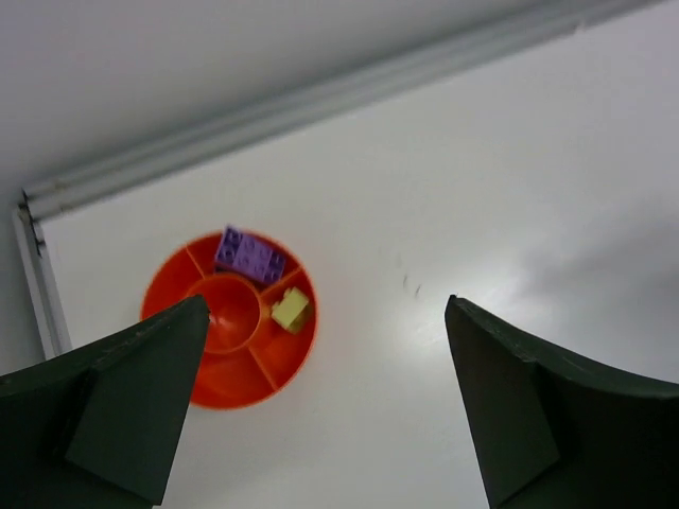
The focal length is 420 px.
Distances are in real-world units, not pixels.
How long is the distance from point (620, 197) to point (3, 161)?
0.678m

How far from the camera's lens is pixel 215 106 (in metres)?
0.485

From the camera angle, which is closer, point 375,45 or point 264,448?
point 264,448

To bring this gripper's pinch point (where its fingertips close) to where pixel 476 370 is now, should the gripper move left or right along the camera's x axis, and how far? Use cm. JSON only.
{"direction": "right", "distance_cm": 4.4}

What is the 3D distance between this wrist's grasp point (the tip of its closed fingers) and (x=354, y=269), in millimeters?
305

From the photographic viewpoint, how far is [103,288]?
0.443m

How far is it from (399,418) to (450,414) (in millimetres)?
52

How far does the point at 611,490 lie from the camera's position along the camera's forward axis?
0.210ft

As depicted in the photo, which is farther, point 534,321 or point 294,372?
point 534,321

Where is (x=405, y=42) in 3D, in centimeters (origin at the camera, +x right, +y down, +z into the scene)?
(7.8, -26.6, 51.8)

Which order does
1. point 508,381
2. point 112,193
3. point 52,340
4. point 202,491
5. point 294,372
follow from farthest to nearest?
point 112,193, point 52,340, point 202,491, point 294,372, point 508,381

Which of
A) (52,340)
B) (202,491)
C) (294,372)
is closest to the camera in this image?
(294,372)

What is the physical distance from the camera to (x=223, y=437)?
1.340 ft

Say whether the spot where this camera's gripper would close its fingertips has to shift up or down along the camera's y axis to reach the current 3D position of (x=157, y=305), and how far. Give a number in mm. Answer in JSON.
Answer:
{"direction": "down", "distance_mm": 26}

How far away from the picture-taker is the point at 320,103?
1.666 ft

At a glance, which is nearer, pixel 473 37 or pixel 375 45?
pixel 375 45

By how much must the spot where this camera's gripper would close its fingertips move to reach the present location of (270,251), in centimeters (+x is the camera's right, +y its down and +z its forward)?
(-5.8, -2.1, 21.9)

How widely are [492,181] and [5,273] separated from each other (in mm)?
575

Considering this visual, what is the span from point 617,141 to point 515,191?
149 mm

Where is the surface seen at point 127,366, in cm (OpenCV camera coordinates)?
(-5.0, 2.6, 9.5)

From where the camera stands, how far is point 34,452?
66 mm

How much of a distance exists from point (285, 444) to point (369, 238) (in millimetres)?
230

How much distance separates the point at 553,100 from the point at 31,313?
67.5 centimetres

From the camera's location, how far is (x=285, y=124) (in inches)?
19.73

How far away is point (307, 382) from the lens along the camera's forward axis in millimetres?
423

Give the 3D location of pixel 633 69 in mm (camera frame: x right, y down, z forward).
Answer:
(370, -236, 524)

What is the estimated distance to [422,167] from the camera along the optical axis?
1.593 feet
